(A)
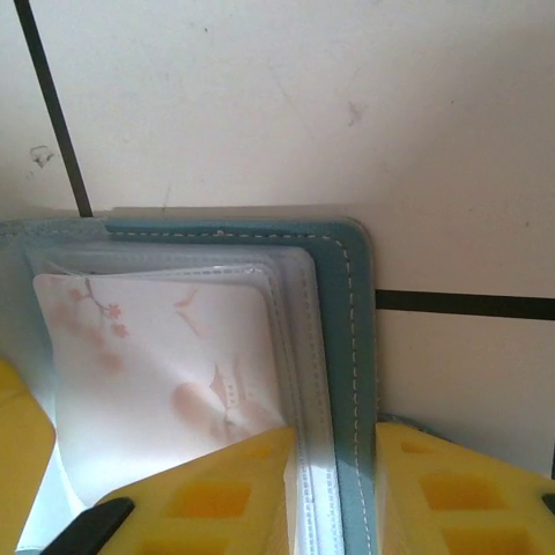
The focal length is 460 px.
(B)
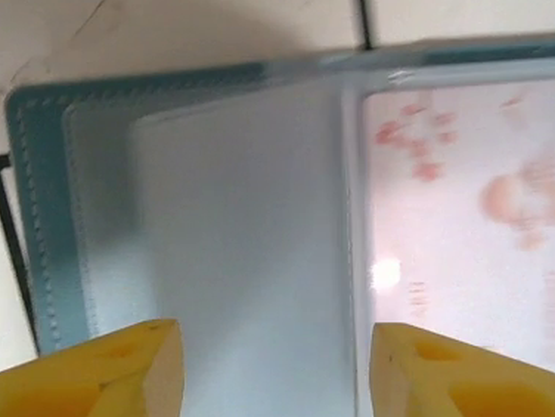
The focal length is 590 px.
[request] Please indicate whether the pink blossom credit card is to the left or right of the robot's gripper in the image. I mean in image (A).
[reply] left
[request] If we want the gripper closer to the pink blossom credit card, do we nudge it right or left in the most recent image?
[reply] right
